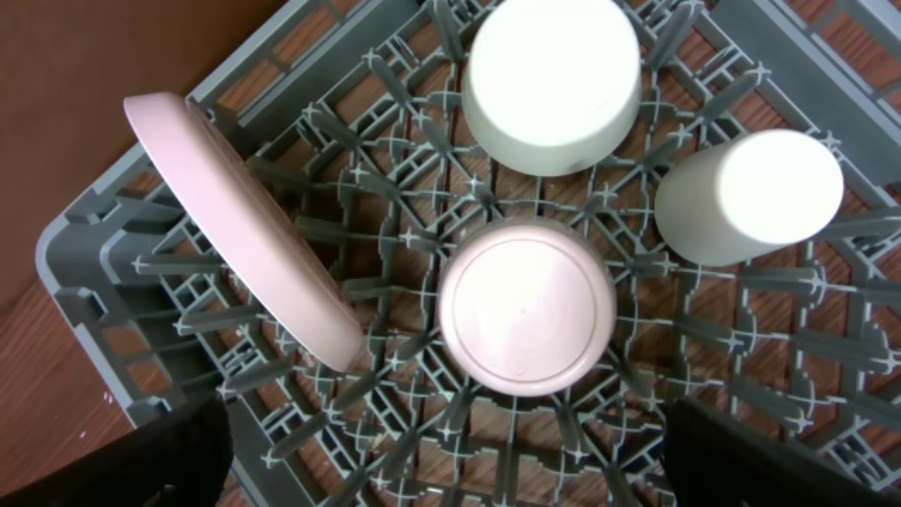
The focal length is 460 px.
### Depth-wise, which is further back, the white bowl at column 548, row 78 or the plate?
The white bowl

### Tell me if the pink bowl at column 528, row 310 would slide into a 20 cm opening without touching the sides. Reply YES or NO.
YES

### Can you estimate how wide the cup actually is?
About 6.0 cm

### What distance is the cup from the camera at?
About 22.5 cm

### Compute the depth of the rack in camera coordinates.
About 33.8 cm

